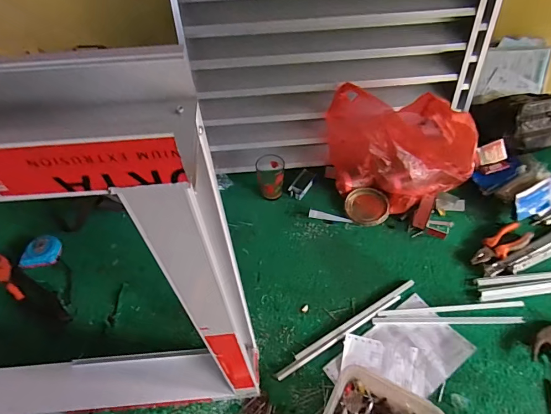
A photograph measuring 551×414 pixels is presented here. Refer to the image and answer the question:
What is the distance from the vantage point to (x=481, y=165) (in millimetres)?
902

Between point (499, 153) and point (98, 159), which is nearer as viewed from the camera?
point (98, 159)

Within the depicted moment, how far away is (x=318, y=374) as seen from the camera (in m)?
0.653

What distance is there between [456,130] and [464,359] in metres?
0.400

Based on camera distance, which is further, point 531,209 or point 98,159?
point 531,209

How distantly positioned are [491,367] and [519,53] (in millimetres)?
796

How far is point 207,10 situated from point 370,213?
1.774 ft

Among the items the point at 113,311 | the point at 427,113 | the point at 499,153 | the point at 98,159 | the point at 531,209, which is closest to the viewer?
the point at 98,159

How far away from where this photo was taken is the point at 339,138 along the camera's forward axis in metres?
0.833

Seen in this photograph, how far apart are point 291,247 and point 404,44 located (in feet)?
1.629

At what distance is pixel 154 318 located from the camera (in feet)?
2.390

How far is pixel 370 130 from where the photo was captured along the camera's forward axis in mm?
777

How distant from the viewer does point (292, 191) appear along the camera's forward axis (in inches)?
35.20

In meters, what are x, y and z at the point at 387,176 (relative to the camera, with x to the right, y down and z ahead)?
(0.247, -0.068, 0.832)

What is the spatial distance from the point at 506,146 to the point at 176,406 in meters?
0.901

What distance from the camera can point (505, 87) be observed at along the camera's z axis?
3.363ft

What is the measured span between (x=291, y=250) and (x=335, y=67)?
41.8cm

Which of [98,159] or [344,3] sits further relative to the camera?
[344,3]

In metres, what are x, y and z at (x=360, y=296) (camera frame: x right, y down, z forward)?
(0.166, 0.174, 0.733)

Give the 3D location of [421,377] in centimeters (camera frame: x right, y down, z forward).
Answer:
(24.8, 29.0, 64.1)

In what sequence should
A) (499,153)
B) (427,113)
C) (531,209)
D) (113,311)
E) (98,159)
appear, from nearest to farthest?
(98,159), (427,113), (113,311), (531,209), (499,153)

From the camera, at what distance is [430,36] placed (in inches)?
30.93

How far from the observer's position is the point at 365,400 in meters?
0.607
